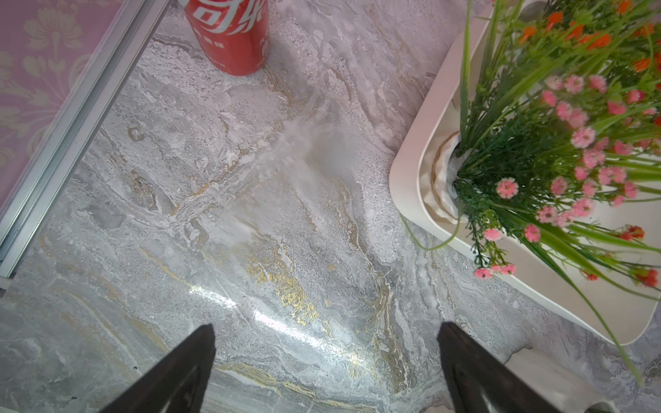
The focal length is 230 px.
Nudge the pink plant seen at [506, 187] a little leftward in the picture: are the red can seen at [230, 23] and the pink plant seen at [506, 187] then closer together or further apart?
closer together
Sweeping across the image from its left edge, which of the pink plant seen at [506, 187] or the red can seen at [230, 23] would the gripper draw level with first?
the red can
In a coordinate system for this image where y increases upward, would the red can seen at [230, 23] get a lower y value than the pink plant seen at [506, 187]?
no
